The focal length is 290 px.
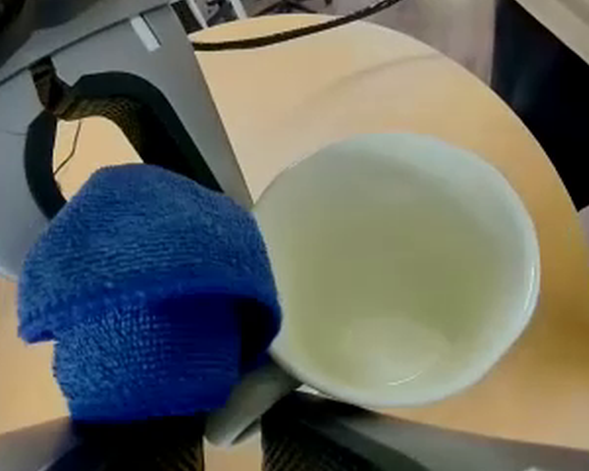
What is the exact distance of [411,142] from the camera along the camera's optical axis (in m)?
0.119

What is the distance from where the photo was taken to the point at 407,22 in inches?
77.60

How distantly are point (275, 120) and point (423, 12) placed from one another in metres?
2.627

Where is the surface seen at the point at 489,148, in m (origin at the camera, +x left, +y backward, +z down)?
(-0.139, -0.196, -0.061)

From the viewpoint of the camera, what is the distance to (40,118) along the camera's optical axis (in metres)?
0.058

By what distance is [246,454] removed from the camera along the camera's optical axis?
0.134 meters

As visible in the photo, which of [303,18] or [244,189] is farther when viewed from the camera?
[303,18]

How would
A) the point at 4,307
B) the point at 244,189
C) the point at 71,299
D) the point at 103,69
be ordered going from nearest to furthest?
the point at 71,299 → the point at 103,69 → the point at 244,189 → the point at 4,307

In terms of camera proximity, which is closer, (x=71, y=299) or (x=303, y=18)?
(x=71, y=299)

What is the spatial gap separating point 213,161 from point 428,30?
2470 millimetres

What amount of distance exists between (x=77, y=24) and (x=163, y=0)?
33 millimetres

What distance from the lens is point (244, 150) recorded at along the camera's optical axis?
259 millimetres

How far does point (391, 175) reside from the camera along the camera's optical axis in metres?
0.122

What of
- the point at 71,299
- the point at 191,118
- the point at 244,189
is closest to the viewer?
the point at 71,299

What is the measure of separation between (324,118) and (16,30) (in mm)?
232

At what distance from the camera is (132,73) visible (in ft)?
0.257

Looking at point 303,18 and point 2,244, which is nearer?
point 2,244

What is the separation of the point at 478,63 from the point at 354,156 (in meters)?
2.057

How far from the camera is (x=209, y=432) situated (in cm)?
9.1

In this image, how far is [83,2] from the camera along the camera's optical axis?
0.190 feet

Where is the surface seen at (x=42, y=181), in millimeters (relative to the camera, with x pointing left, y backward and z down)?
(67, -61, -16)

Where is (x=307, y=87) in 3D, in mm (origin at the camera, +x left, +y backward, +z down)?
(-16, -284, -148)
